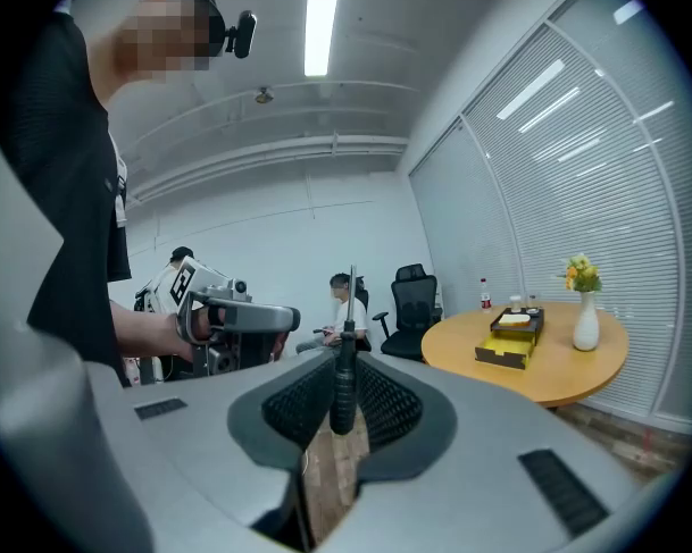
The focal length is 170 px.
Query: which is nearer, the screwdriver at x=343, y=380 or the point at x=413, y=228
Result: the screwdriver at x=343, y=380
Query: Is the separation between the point at x=291, y=319 and the camera under 0.3 m?
Result: yes
Query: Looking at this photo, what's the depth of the point at x=283, y=226?
Result: 2.06 m
Query: What distance separates the point at x=405, y=224 from the camera?
Result: 2.23 m
Query: Compute the norm of the vector from the point at x=463, y=265 to the screwdriver at x=343, y=380.
Result: 1.90 m
Query: Checking: how far is the point at x=340, y=161 from my camera right now?
Result: 2.23 m
Query: Which has more distance from the camera: the point at x=463, y=265 or the point at x=253, y=324?
Result: the point at x=463, y=265
Query: What is the Euclidean distance between the point at x=405, y=224 and the point at x=291, y=319?
Result: 2.37 m
